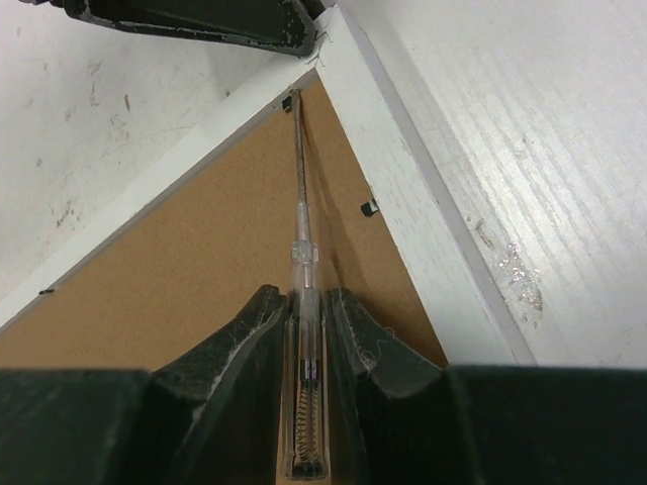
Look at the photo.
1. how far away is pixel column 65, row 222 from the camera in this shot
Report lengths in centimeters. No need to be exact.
30 cm
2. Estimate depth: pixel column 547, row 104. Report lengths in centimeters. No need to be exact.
14 cm
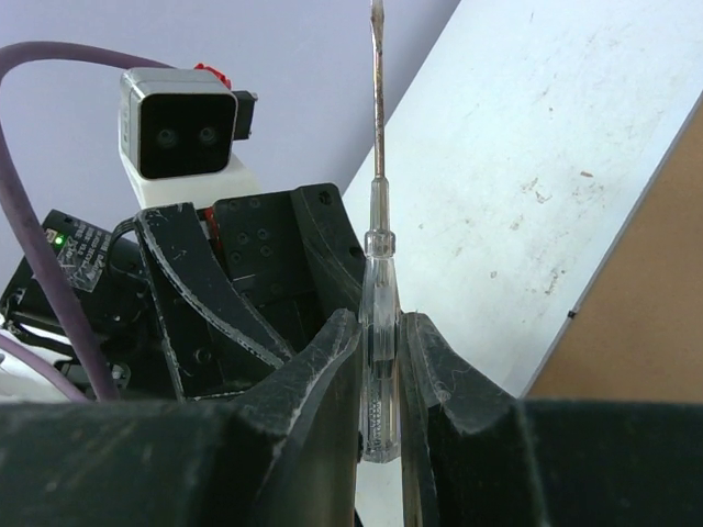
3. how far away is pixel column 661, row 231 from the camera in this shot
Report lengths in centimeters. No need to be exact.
27 cm
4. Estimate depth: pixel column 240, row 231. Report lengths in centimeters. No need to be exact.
22 cm
